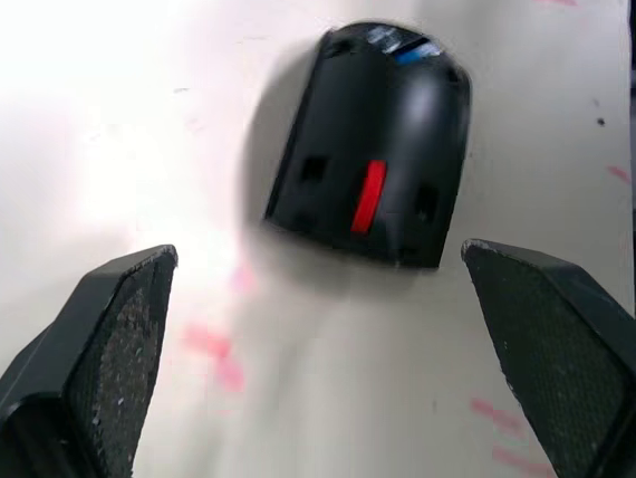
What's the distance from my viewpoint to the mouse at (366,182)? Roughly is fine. That's 13 cm.
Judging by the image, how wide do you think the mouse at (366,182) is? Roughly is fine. roughly 6 cm
